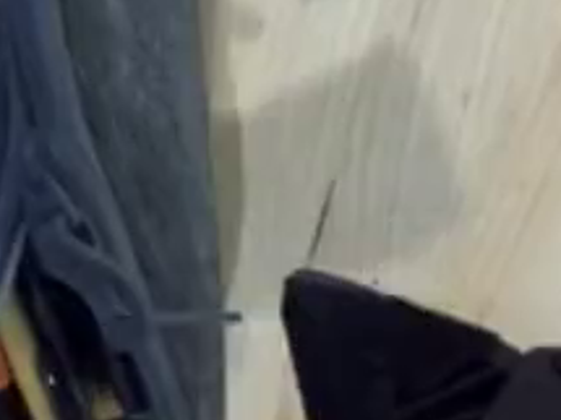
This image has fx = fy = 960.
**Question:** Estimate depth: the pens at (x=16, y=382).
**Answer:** About 27.1 cm

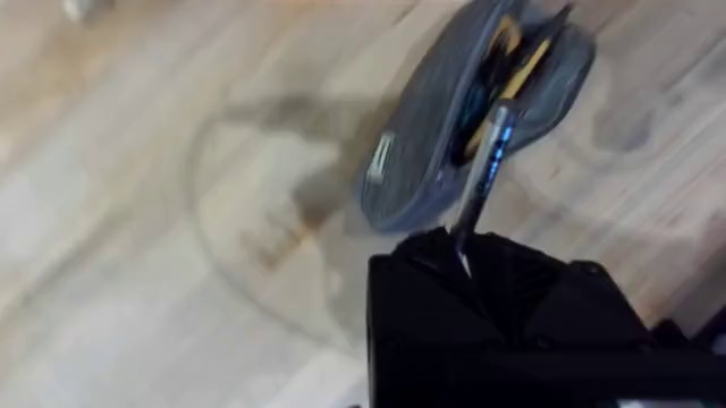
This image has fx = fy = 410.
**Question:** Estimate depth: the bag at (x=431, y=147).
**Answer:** About 29.9 cm

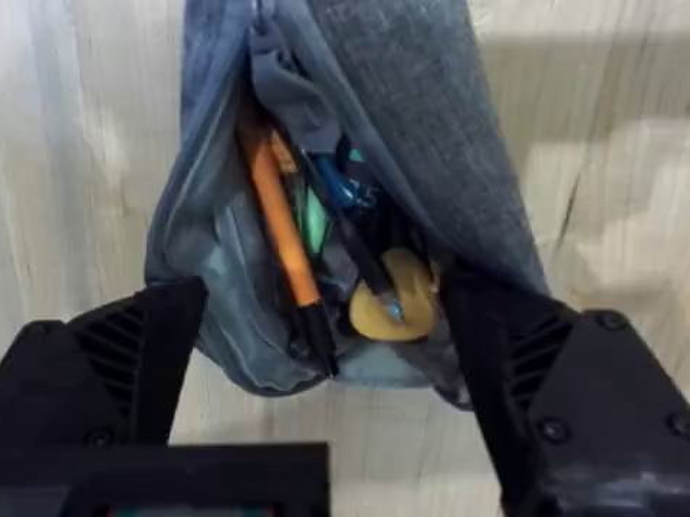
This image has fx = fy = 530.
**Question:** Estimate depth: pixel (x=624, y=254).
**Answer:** About 23.5 cm

